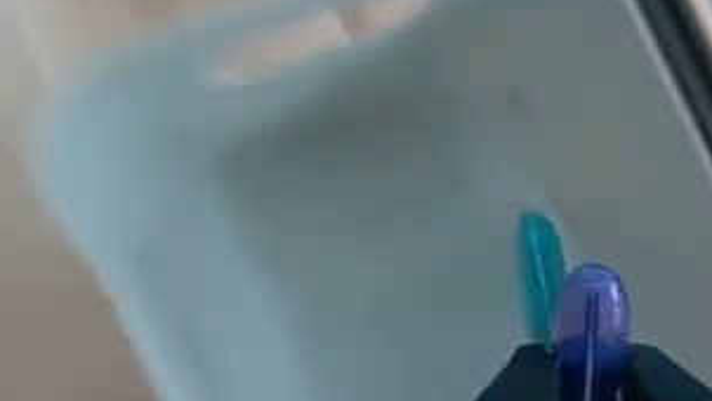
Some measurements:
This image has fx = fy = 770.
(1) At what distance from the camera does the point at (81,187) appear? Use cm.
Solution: I'd say 17 cm.
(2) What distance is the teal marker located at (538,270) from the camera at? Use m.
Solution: Somewhere near 0.24 m.
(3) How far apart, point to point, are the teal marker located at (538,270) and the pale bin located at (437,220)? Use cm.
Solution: roughly 4 cm
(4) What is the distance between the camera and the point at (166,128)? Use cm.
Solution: The depth is 20 cm.
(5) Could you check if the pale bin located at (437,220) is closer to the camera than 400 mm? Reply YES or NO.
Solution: YES
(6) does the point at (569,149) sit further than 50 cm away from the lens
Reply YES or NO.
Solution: NO
